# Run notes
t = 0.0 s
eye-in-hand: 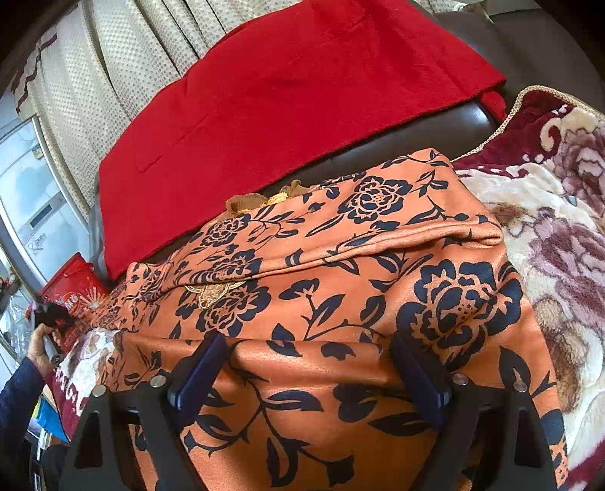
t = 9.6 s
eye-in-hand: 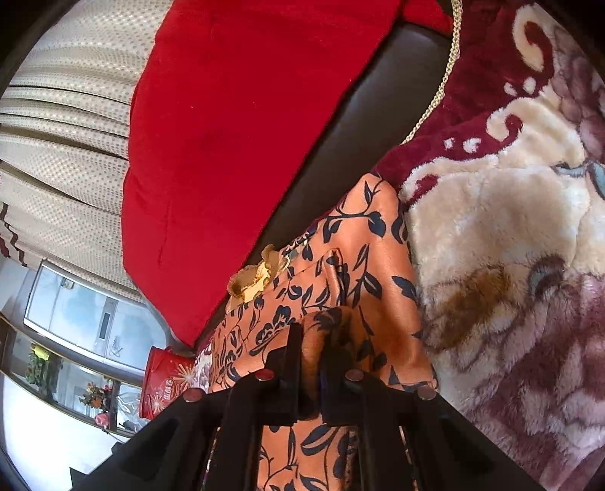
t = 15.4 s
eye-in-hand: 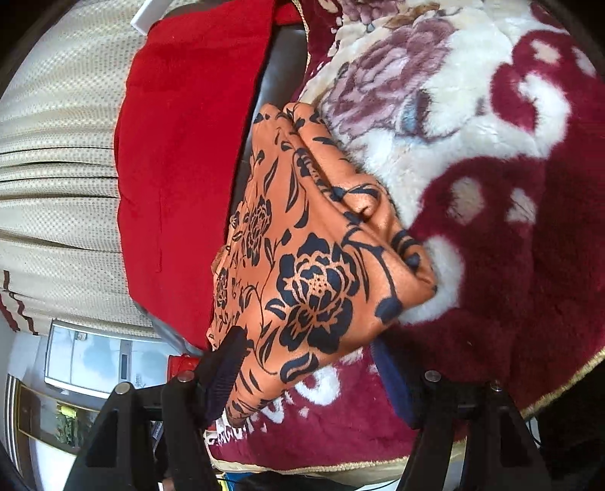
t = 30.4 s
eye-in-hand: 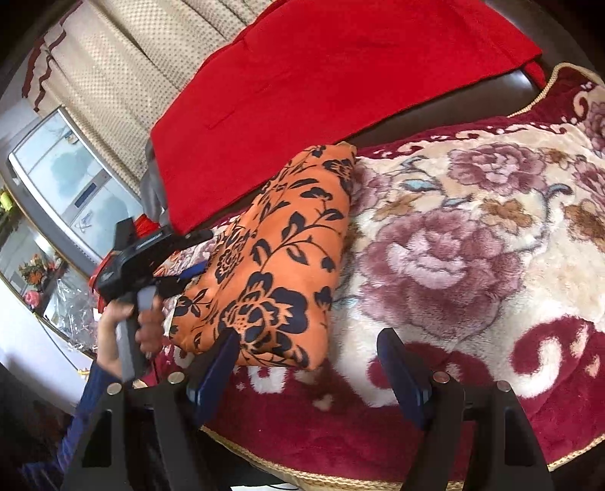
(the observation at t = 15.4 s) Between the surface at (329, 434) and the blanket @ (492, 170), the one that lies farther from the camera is the surface at (329, 434).
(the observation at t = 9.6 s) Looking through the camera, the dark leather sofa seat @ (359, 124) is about 9.7 inches away.
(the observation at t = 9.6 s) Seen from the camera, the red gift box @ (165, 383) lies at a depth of 25.7 inches.
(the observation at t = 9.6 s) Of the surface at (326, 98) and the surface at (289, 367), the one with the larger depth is the surface at (326, 98).
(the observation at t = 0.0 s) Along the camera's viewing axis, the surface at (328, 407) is 3.2 inches out.
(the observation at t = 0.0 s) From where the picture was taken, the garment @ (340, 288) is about 5.5 inches away.
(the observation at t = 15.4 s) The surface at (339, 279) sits 4.3 inches from the camera.
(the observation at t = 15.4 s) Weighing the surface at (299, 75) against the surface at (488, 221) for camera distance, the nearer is the surface at (488, 221).
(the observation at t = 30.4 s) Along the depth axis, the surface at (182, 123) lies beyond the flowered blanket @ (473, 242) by 20.4 inches.
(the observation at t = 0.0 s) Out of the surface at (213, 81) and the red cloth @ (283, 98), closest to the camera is the red cloth @ (283, 98).
